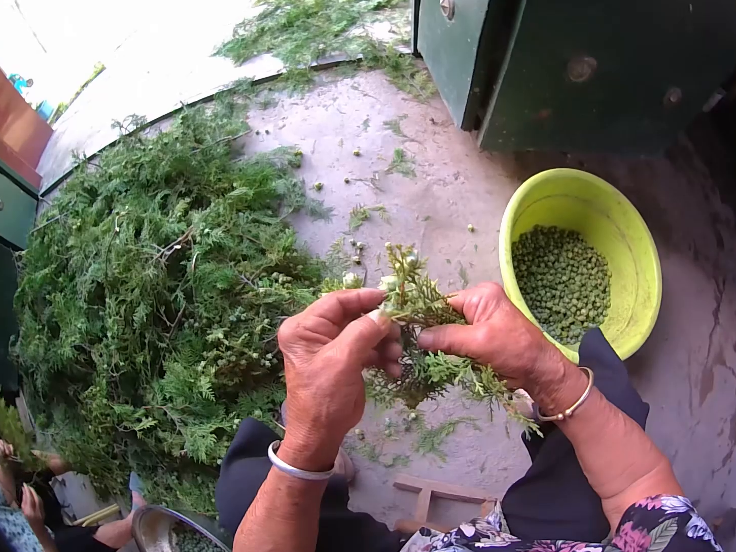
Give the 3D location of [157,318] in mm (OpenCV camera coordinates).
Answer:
(-473, 100, 578)

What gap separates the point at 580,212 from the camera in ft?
2.275

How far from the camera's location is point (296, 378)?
0.672 ft

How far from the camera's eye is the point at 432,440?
642mm

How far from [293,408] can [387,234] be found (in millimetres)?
620

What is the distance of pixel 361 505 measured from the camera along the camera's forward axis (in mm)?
610

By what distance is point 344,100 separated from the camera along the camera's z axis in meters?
0.880

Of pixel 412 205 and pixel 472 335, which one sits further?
pixel 412 205

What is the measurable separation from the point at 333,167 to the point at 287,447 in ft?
2.482

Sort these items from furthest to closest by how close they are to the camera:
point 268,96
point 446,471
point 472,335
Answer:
point 268,96 > point 446,471 > point 472,335

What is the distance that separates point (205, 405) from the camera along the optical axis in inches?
20.82

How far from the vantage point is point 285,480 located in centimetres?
19.7

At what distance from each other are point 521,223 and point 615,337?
0.389 meters

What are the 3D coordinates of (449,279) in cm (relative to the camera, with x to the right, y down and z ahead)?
(19.8, 0.9, 75.0)

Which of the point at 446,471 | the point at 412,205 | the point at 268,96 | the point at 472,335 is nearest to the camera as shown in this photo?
the point at 472,335

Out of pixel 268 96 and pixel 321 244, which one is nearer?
pixel 321 244

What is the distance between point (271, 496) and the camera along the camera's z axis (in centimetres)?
19.8

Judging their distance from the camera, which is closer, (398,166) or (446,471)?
(446,471)

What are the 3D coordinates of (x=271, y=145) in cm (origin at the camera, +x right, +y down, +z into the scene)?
(-30.0, -38.9, 85.8)

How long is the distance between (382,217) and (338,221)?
0.116 metres

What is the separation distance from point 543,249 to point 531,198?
17.3cm

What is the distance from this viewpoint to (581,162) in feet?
2.623

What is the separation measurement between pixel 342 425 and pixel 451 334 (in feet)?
0.363
